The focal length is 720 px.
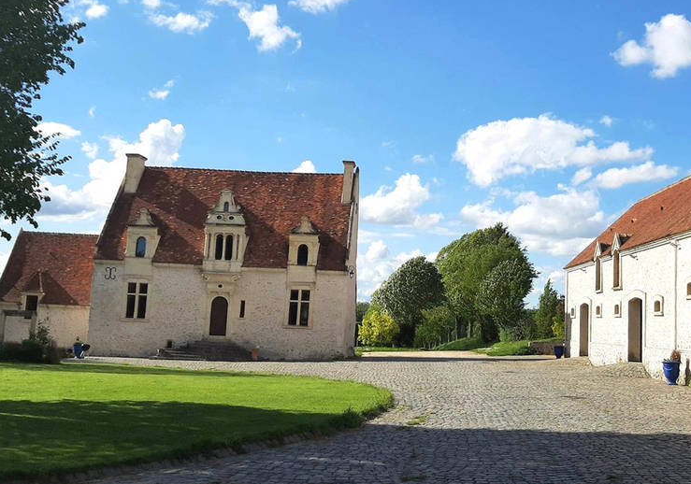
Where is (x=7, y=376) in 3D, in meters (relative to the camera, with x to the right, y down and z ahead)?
(-9.61, 3.83, 21.24)

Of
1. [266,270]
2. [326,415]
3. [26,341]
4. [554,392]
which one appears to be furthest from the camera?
[266,270]

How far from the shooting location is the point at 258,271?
37.5 m

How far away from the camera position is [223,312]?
37632 millimetres

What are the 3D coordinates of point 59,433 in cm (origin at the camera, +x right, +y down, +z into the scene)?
(-423, 284, 1101)

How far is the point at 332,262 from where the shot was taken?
123 ft

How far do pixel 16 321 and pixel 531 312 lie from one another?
37727 millimetres

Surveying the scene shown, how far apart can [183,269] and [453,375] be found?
56.5 feet

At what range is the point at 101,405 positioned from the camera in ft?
47.6

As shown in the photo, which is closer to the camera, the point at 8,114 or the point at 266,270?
the point at 8,114

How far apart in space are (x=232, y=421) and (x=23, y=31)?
9.12 metres

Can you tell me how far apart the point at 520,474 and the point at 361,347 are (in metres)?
59.4

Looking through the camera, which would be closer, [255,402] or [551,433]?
[551,433]

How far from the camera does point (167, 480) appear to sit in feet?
28.3

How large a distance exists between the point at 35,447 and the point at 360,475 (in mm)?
4421

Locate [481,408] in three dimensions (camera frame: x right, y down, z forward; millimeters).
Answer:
(3050, 3748, 15925)

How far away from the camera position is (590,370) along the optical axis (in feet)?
93.9

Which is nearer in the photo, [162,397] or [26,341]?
[162,397]

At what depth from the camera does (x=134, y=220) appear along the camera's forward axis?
3829 centimetres

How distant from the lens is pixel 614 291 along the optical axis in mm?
30326

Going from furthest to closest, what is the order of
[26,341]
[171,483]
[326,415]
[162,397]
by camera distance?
[26,341] → [162,397] → [326,415] → [171,483]

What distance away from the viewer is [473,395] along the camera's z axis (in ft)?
61.9

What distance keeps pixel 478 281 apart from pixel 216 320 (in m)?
34.9
